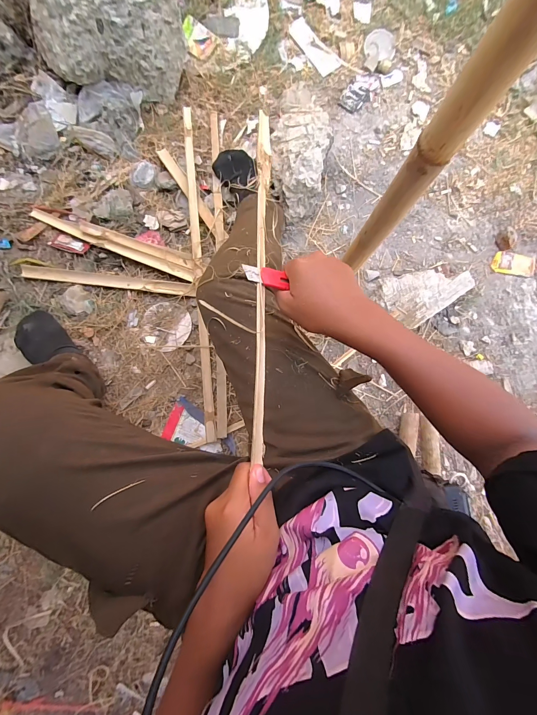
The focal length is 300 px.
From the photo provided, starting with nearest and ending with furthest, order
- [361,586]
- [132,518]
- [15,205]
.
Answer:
[361,586] → [132,518] → [15,205]

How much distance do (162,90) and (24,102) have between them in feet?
1.127

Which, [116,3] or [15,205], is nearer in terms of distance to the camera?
[116,3]

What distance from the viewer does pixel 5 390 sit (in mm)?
263

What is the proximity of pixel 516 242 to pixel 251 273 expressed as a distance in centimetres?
85.9

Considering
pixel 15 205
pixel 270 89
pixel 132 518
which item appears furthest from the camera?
pixel 270 89

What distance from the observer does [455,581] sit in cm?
18.7

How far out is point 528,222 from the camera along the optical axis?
0.844 metres

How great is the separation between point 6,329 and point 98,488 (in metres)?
0.628

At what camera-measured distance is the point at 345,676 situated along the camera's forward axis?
0.572 feet

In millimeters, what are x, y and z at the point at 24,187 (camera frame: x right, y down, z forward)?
(-613, -428, 746)

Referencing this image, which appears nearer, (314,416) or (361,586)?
(361,586)

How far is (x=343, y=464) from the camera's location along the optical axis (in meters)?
0.351

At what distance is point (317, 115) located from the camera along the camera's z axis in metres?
0.766

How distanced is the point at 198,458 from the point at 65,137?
90.8 cm

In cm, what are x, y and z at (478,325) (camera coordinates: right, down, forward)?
(56.3, -8.5, 79.5)

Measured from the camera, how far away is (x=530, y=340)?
78.3 cm

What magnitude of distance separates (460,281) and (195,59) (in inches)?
37.31

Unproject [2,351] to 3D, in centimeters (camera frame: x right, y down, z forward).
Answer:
(-61.9, -1.4, 69.1)

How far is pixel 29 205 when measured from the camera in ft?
2.414

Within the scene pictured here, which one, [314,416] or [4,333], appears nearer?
[314,416]

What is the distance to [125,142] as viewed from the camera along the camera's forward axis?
30.50 inches

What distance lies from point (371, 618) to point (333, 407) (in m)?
0.217
